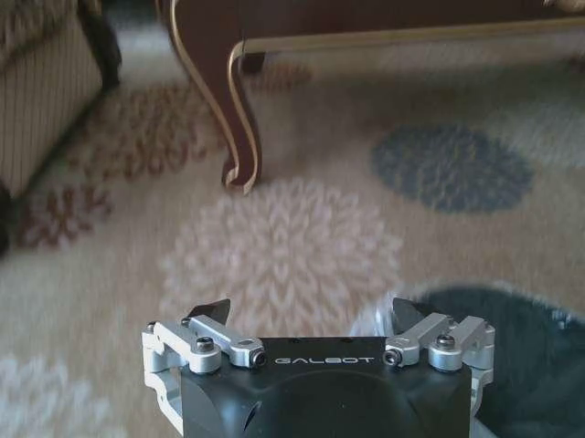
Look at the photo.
* **camera range to pixel <388, 36> (centimeters):** 60.7
* **front-most of pixel <361, 52>, the curved table leg at pixel <239, 137>:** curved table leg at pixel <239, 137>
* **pixel <321, 20> depth value (centimeters):** 58.1
* **pixel <36, 289> depth (from camera) (centimeters):** 63.9
* **nearer to lens (pixel <468, 172> / pixel <95, 276>):** pixel <95, 276>
